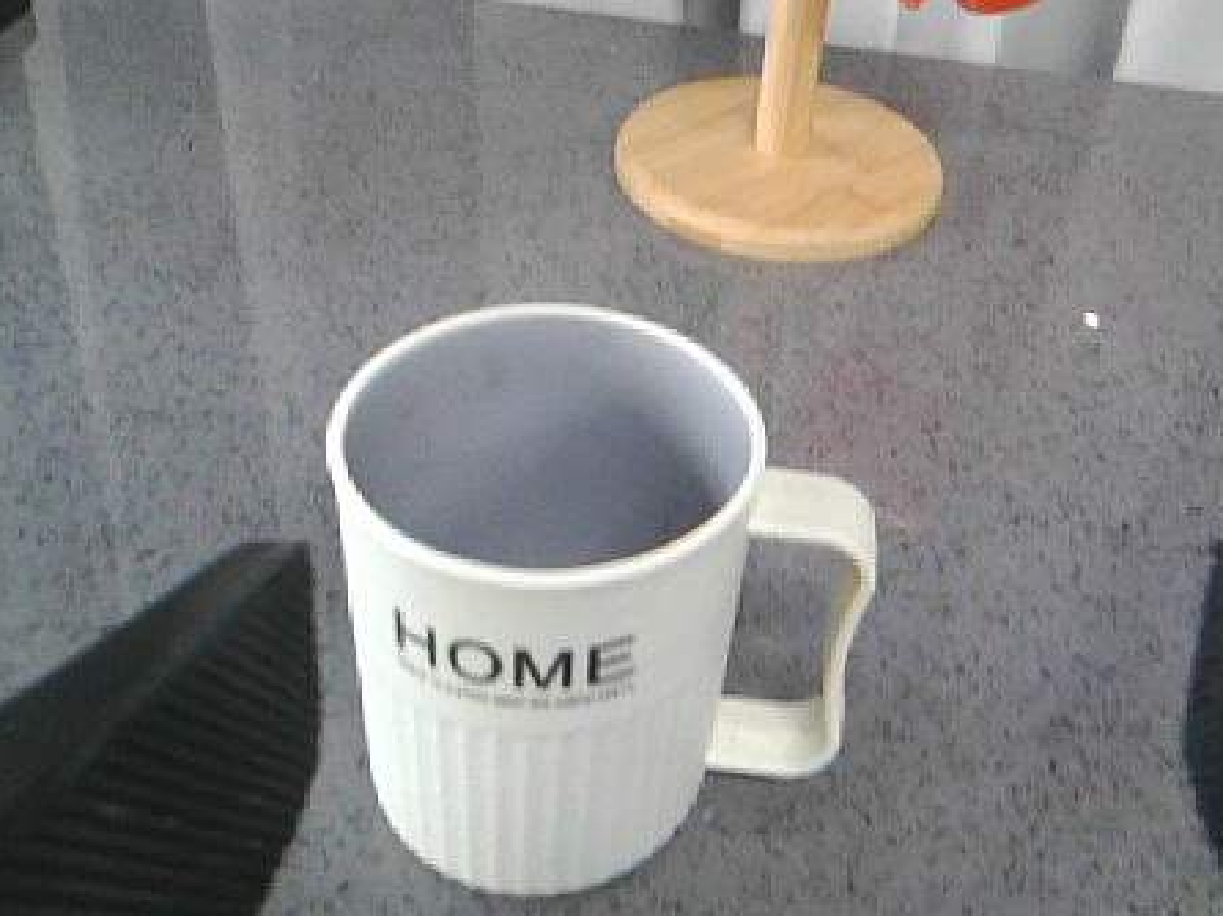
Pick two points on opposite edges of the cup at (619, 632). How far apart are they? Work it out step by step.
Actual size ≈ 11.7 cm
Opposite edges: (574, 306), (651, 855)
Size in pixels = √((651 − 574)² + (855 − 306)²) = 554 px
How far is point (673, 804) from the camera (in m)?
0.286
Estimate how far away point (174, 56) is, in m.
0.569
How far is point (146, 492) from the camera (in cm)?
36.6
